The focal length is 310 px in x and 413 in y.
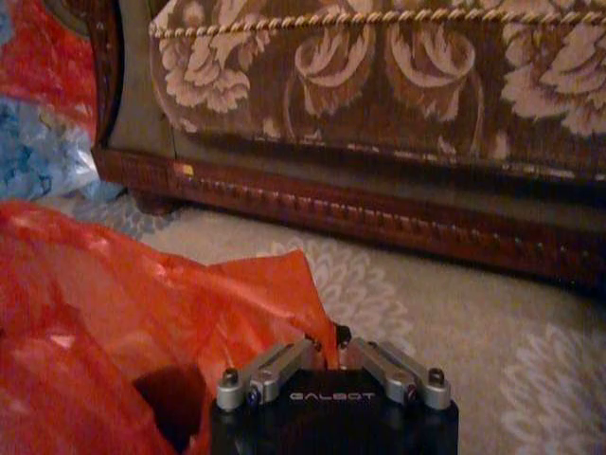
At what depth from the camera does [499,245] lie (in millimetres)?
643

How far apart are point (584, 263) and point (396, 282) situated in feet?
1.20

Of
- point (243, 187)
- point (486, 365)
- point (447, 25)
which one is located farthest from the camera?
point (243, 187)

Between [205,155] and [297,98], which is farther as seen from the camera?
[205,155]

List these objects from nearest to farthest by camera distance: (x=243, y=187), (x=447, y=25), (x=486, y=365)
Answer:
(x=447, y=25)
(x=486, y=365)
(x=243, y=187)

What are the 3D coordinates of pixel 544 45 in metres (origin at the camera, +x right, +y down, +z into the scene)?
(0.339, -0.201, 0.435)

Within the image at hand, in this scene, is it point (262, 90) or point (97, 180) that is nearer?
point (262, 90)

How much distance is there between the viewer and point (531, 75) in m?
0.45

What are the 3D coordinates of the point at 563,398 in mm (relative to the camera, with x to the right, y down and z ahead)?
(470, 225, 558)

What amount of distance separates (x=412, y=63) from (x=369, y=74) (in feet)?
0.22

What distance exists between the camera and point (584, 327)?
65.4cm

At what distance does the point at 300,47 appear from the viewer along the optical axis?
20.79 inches

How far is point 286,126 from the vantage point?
0.58 meters

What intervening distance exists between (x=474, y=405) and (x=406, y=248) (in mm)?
336

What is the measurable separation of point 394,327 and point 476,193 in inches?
10.51

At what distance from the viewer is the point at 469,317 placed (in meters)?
0.68

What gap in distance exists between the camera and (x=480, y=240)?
0.65 meters

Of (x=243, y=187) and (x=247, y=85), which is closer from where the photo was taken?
(x=247, y=85)

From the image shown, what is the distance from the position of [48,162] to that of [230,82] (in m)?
0.80

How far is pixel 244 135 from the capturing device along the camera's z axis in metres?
0.62

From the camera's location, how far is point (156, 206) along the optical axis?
925 mm

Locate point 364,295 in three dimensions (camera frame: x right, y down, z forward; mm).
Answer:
(136, 108, 726)

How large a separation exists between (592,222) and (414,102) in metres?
0.40
